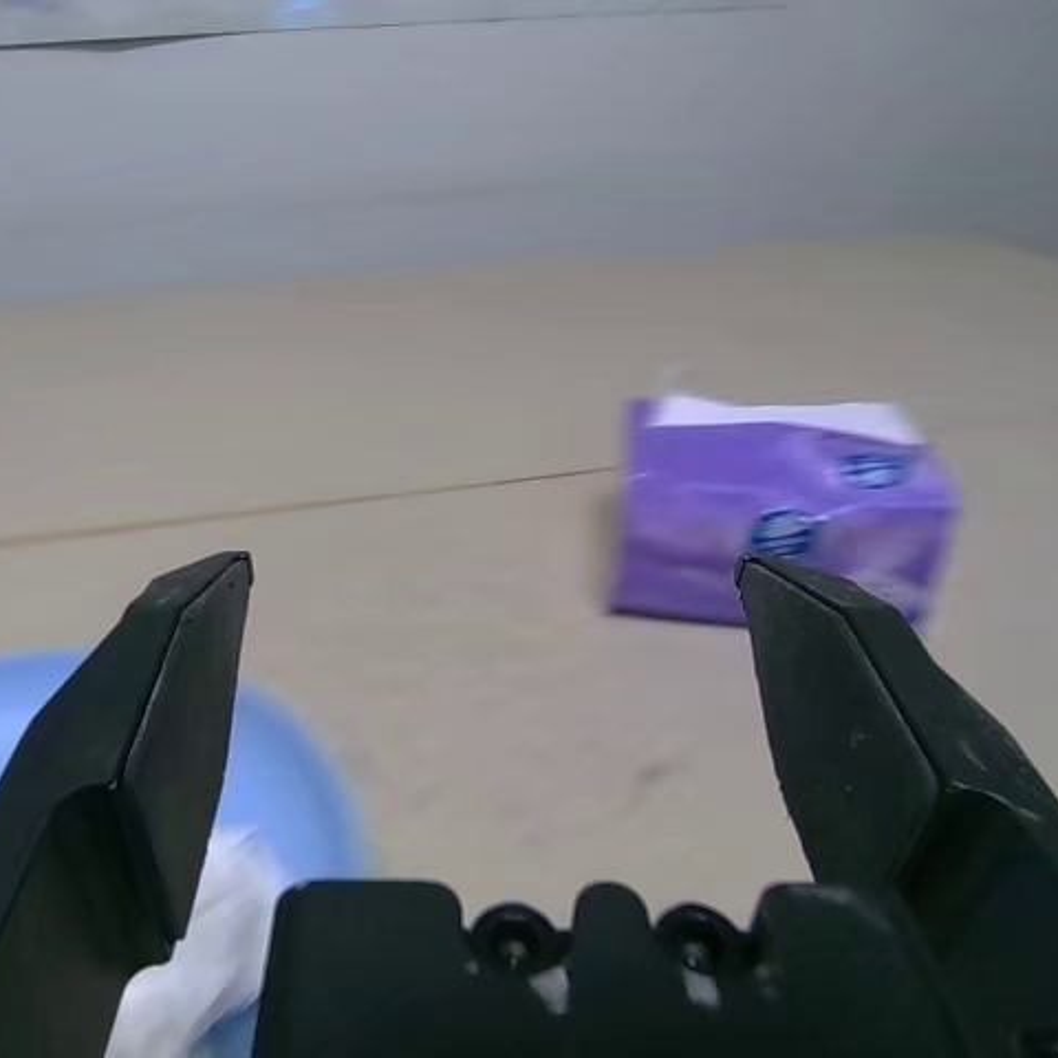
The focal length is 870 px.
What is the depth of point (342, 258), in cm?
106.0
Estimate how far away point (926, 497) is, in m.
0.305
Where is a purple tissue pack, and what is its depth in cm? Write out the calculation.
Pixel: (827, 486)
Edge pixels: (619, 505), (952, 520)
Apparent size = sqrt((952 - 619)^2 + (520 - 505)^2) = 333 px
Actual size: about 11.6 cm
Distance = focal length * actual size / apparent size = 870 * 11.6 / 333 = 30.3 cm
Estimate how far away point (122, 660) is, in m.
0.090
